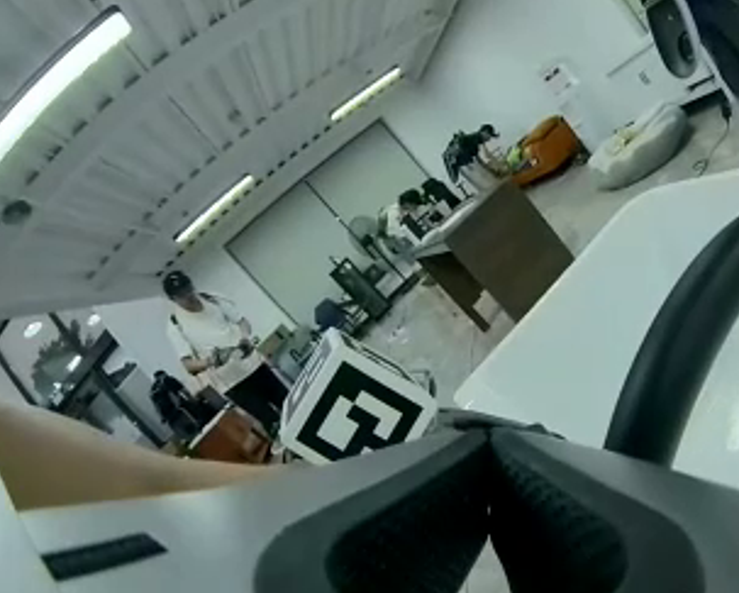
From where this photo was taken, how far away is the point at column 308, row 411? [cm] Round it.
24 centimetres

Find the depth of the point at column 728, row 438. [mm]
571 millimetres

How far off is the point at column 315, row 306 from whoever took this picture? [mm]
5574 millimetres

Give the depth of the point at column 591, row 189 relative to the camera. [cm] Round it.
282 centimetres

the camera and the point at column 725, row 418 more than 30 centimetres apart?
Yes

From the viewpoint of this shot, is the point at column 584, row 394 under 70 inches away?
Yes

